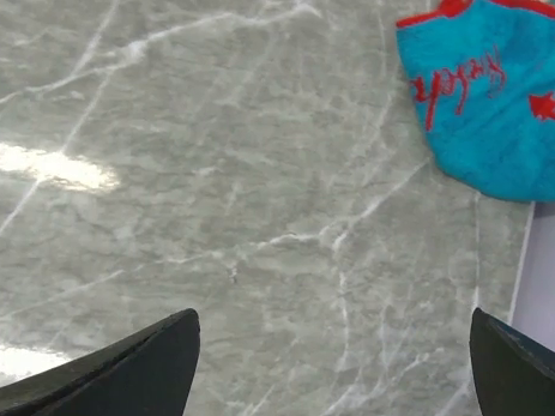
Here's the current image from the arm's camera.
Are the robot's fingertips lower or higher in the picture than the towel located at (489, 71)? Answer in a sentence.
In the picture, the robot's fingertips appear lower than the towel located at (489, 71).
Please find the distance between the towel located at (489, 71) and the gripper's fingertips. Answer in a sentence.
It measures 33.1 centimeters.
